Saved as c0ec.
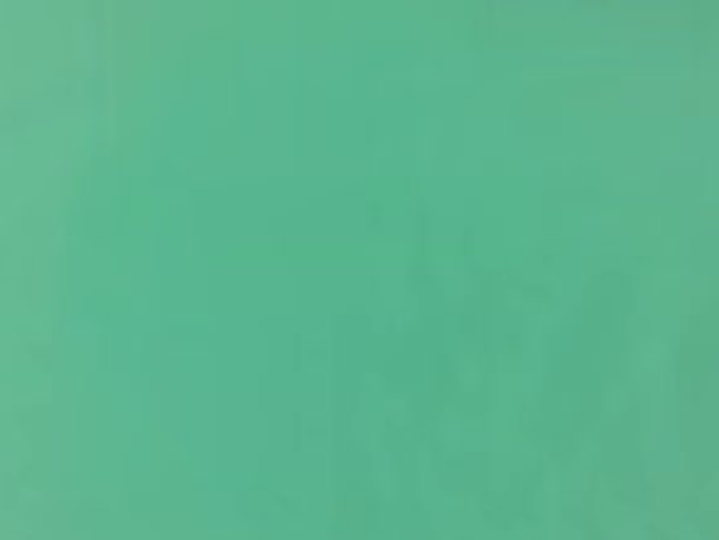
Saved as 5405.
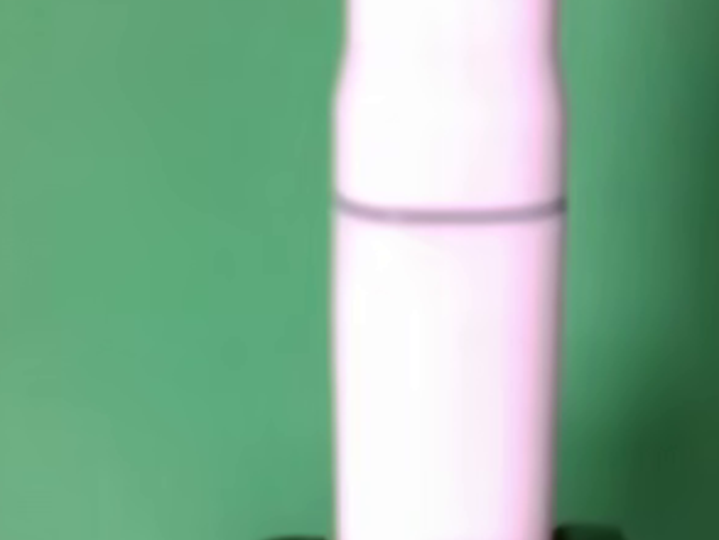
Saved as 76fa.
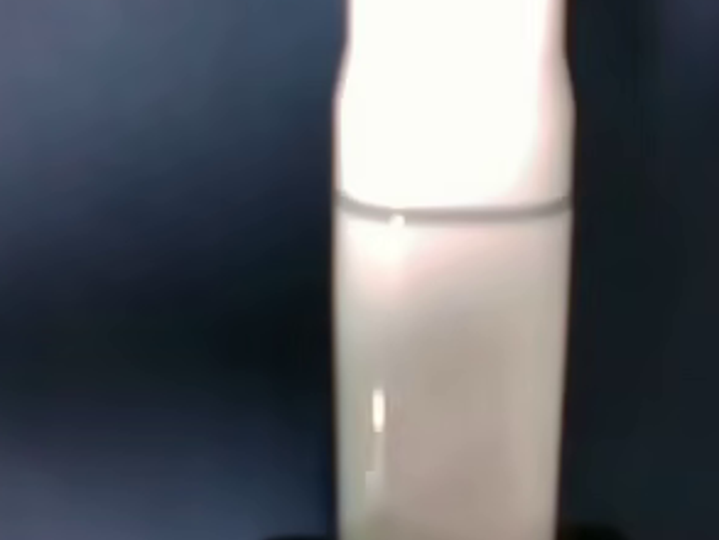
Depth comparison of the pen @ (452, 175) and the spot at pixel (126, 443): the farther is the spot at pixel (126, 443).
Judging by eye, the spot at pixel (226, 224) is 12.5 cm from the camera.
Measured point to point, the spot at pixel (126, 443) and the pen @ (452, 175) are 5.1 cm apart.
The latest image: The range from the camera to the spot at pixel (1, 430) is 13.4 cm.
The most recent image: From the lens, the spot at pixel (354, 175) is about 10.1 cm away.
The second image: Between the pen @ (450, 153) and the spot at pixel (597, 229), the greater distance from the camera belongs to the spot at pixel (597, 229).
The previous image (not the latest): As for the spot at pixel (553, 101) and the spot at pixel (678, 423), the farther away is the spot at pixel (678, 423).
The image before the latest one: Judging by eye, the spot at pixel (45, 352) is 21.0 cm from the camera.
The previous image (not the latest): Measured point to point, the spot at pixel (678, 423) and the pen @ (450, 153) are 12.1 cm apart.
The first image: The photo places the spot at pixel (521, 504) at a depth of 40.4 cm.
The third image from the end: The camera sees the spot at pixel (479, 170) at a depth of 43.3 cm.
